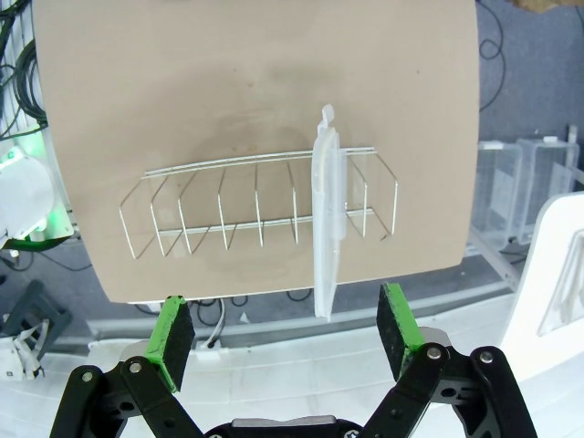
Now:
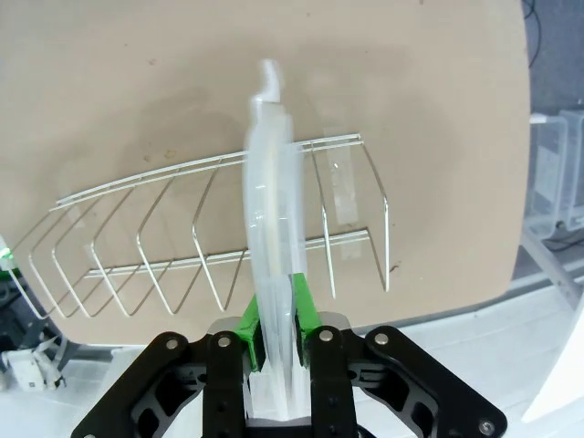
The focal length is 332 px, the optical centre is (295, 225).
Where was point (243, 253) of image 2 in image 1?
[290, 219]
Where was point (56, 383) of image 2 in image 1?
[34, 373]
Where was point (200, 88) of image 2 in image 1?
[280, 108]
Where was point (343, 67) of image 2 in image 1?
[368, 108]
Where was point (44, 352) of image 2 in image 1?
[24, 341]
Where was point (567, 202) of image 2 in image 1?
[519, 219]
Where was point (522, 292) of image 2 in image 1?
[478, 300]
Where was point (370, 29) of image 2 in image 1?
[385, 86]
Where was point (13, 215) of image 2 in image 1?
[91, 183]
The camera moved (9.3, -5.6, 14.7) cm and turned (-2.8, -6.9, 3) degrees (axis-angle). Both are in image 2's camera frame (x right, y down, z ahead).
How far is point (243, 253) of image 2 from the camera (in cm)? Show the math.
Match in image 1: (290, 219)
Lens distortion: small
Without the rotation = (290, 219) rotated by (2.8, 6.9, -3) degrees = (329, 202)
Disparity in x = 329 − 243 = 86 px
Pixels from centre = 329 − 295 = 34 px
Depth = (focal length × move right − pixels from centre × move ahead) / disparity = (332 × 9.3 − 34 × 14.7) / 86 = (3087.6 − 499.8) / 86 = 2587.8 / 86 = 30.1 cm
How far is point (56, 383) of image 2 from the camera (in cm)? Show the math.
Match in image 1: (34, 373)
Lens distortion: too large to triangulate
Estimated depth ≈ 135.6 cm
